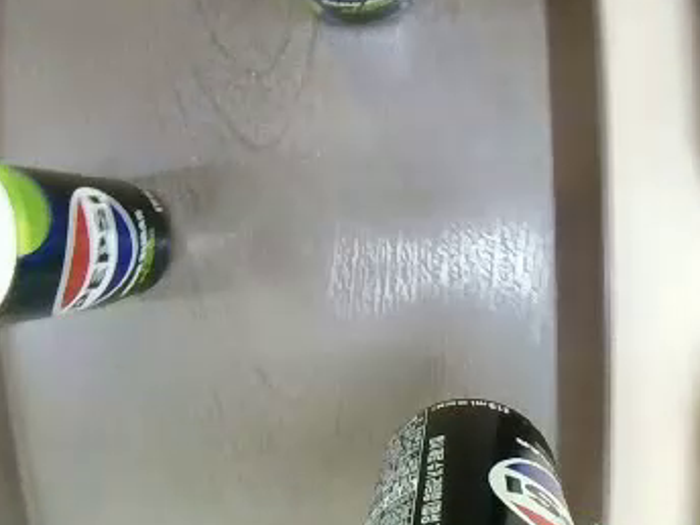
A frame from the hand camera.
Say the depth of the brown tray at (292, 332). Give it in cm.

approx. 30.1 centimetres

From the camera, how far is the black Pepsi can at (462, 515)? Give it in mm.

approx. 121 millimetres

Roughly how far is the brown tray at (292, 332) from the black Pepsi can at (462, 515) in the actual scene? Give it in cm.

approx. 18.6 centimetres

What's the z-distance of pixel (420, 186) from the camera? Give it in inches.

approx. 11.5 inches

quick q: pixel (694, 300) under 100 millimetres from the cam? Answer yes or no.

no

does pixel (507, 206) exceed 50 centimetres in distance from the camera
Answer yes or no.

no

